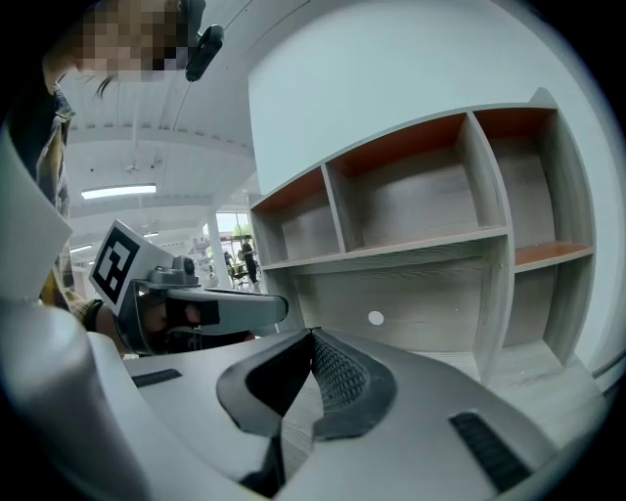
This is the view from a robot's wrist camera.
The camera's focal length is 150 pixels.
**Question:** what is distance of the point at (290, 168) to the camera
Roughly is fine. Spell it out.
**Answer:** four hundred ninety-eight millimetres

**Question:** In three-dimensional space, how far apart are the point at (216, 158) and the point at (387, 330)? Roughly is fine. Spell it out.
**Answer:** two thousand eight hundred seventy-nine millimetres

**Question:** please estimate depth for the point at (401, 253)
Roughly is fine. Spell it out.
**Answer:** three hundred forty-one millimetres

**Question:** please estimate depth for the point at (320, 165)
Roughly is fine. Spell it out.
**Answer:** three hundred twenty-five millimetres

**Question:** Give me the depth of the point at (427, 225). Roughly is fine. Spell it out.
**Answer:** two hundred ninety-four millimetres

